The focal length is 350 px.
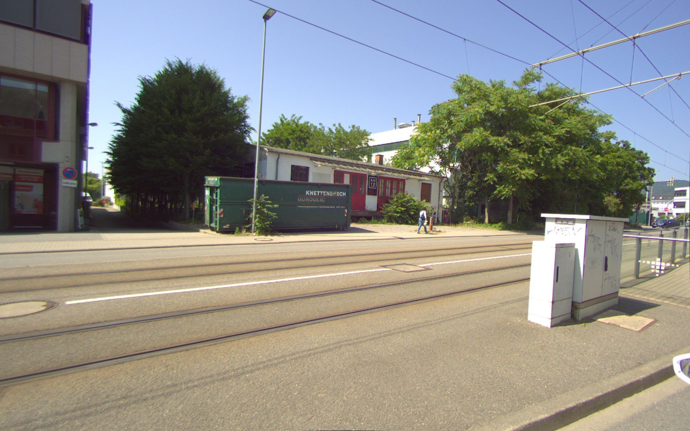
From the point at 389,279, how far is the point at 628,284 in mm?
4977

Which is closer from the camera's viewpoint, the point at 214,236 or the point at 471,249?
the point at 471,249

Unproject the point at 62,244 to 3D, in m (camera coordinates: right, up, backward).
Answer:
(-8.36, -0.75, -10.37)

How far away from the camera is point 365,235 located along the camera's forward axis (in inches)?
658

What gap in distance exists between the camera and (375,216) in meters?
26.1

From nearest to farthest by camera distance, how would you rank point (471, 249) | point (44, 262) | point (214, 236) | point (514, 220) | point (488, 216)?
point (44, 262) → point (471, 249) → point (214, 236) → point (514, 220) → point (488, 216)

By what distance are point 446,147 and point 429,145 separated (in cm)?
492

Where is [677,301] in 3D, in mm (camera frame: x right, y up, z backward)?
(5639, -1367, -6038)

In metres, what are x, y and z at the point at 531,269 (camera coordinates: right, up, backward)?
(2.34, -0.63, -4.50)

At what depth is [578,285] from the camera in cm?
469

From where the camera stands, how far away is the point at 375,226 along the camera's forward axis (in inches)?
871

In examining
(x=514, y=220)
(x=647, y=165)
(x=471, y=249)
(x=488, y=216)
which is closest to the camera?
(x=471, y=249)

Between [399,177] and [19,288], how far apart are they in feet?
85.6

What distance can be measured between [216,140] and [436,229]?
46.6 feet

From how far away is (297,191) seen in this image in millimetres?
17446

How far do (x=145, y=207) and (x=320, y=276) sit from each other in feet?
132

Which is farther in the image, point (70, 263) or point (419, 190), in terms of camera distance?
point (419, 190)

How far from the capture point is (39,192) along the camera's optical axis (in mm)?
20748

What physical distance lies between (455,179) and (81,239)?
97.8 ft

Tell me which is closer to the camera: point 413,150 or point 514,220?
point 514,220

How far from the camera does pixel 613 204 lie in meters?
43.2

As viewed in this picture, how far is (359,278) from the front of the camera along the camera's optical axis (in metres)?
6.65

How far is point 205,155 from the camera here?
19.8 meters
